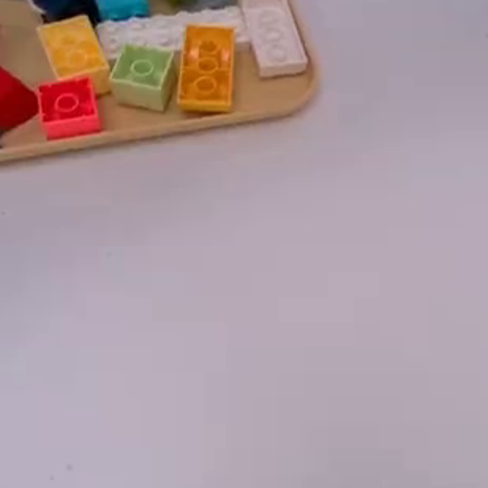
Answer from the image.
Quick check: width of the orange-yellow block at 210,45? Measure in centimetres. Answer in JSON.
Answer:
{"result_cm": 3.1}
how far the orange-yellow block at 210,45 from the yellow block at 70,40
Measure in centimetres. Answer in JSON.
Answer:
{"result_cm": 8.6}
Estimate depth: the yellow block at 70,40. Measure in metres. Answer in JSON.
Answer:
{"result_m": 0.381}
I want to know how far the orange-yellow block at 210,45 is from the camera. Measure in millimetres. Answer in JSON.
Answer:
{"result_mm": 393}
